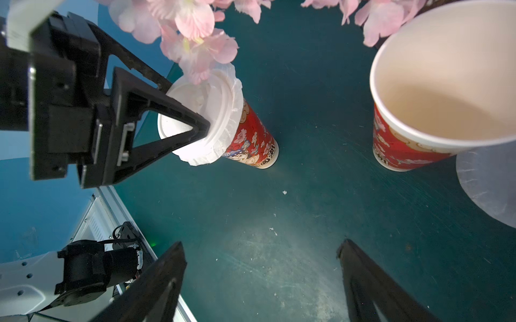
**how far in front of the tool tip is the round white plastic lid @ 219,105, along the approach
Reply in plain English.**
10.6 cm ahead.

**Which direction, left or right, aligns the end effector with the round white plastic lid @ 219,105? Reply in plain English.**
Hmm, left.

**How far is the round white plastic lid @ 219,105 from the tool's pointing line, up or down, in the wrist camera image? Reply in plain English.**
5.2 cm up relative to the gripper axis.

**relative position of the red-patterned milk tea cup @ 251,136 wrt fingertips in gripper coords
Reply in plain English.**
Travel 0.8 cm to the left, 0.6 cm up and 15.2 cm forward.

